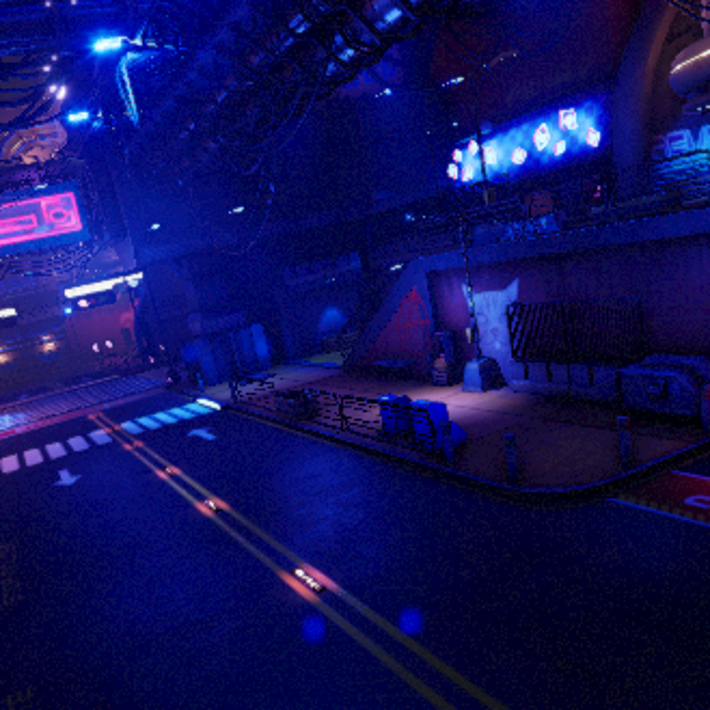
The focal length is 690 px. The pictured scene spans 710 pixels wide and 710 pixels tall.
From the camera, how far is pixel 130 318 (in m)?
77.8

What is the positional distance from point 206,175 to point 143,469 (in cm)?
1617

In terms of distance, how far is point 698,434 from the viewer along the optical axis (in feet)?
52.8

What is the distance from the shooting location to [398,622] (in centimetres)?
1055

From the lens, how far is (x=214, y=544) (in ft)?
49.9

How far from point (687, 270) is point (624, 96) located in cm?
1796

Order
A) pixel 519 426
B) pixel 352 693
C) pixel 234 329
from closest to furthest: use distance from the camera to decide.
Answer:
pixel 352 693 < pixel 519 426 < pixel 234 329

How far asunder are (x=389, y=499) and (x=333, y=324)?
87.9ft

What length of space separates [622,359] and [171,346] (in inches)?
1693

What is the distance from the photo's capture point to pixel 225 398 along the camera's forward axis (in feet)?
110

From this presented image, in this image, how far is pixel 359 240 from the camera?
45338 millimetres

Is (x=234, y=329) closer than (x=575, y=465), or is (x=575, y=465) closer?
(x=575, y=465)

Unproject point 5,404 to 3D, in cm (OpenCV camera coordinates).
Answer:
(-2846, 409, 5353)

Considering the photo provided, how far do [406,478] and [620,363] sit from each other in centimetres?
678

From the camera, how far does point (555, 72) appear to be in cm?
3788

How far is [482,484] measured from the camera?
51.3 ft

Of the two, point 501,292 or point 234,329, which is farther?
point 234,329

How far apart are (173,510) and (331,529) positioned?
5.66 meters

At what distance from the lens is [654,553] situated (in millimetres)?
11439

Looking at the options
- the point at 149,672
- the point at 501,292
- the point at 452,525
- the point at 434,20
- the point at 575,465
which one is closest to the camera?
the point at 149,672

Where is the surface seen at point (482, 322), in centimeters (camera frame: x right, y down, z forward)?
(429, -92, 2509)

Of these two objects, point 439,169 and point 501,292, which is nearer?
point 501,292

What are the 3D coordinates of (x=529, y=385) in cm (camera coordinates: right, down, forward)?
(541, 113, 2264)
